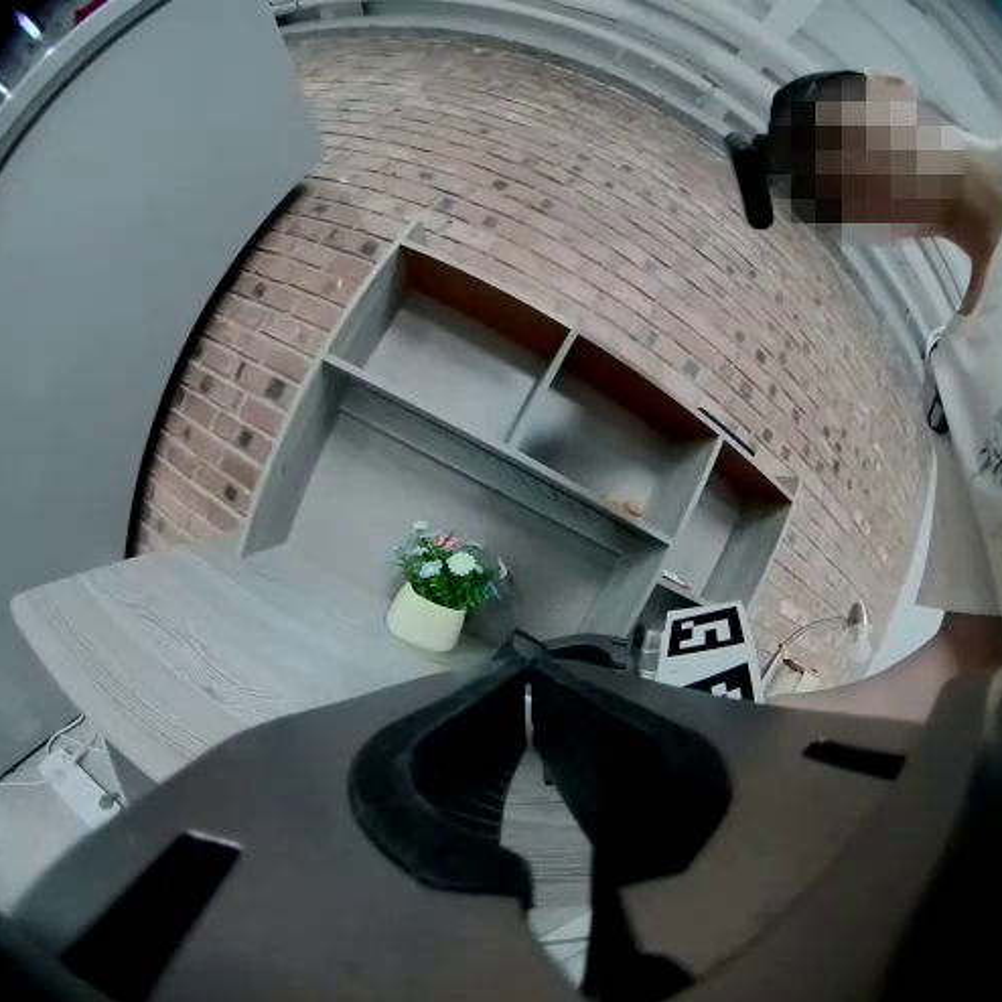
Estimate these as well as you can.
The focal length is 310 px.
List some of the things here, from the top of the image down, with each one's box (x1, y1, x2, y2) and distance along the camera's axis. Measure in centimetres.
- gray wooden shelf: [241, 233, 789, 639]; 51.8 cm
- potted flower plant: [385, 521, 507, 653]; 45.7 cm

